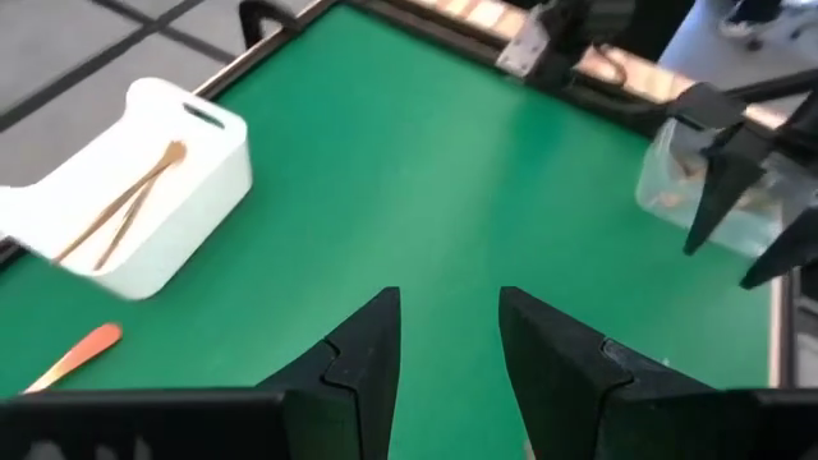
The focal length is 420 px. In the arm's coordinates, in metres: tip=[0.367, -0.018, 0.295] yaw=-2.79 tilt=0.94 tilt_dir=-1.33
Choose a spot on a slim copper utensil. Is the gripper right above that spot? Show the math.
Slim copper utensil: at (106, 334)
Going straight down, the gripper lands at: (376, 444)
Error right in the picture ≈ -0.250 m
Error up in the picture ≈ 0.086 m
Picture right, in the arm's axes = (cos(yaw), sin(yaw)) = (cos(-2.79), sin(-2.79)) = (-0.939, -0.344)
Picture up, in the arm's axes = (-sin(yaw), cos(yaw)) = (0.344, -0.939)
Move = error right × picture right + error up × picture up = -0.250 × (-0.939, -0.344) + 0.086 × (0.344, -0.939) = (0.264, 0.005) m
Target = tip + move = (0.367, -0.018) + (0.264, 0.005) = (0.631, -0.013) m
Distance to move = √(0.264² + 0.005²) = 0.264 m
Lined up (within 0.02 m)? 0.264 ≥ 0.02, so no
